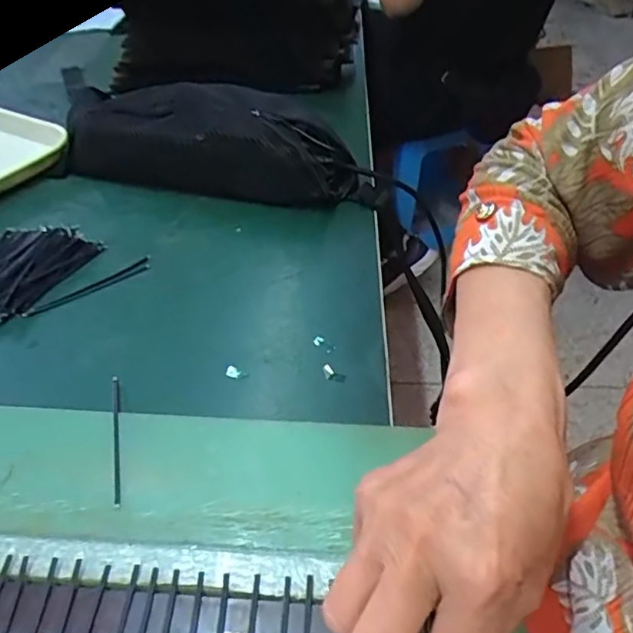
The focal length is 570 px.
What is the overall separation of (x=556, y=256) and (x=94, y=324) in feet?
0.979

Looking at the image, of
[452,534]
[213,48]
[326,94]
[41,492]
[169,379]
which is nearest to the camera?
[452,534]

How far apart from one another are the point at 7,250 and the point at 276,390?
0.243 metres

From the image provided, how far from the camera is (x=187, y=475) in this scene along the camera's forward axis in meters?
0.305

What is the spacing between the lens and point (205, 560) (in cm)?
27.0

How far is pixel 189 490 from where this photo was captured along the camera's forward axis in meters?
0.298

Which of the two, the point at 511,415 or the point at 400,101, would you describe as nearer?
the point at 511,415

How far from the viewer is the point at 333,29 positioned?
2.072 ft

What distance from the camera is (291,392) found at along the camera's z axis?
0.356 m

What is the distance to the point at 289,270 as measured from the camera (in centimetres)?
44.4

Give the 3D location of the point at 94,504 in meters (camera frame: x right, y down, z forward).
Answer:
(-0.115, 0.097, 0.292)

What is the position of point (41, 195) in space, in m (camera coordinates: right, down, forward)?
(-0.247, -0.108, 0.511)

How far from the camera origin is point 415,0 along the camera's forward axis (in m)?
1.109

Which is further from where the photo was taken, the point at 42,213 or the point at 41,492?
the point at 42,213

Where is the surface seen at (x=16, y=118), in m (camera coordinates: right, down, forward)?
(-0.298, -0.197, 0.567)

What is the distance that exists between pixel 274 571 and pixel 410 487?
9.3cm

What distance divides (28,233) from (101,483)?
244mm

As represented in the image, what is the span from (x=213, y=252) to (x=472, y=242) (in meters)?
0.214

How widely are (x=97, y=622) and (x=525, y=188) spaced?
1.037 ft

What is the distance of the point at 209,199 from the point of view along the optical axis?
51.9 centimetres

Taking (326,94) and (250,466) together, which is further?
(326,94)

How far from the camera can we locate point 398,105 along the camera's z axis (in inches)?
44.59

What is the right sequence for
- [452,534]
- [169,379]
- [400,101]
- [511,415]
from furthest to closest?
[400,101]
[169,379]
[511,415]
[452,534]
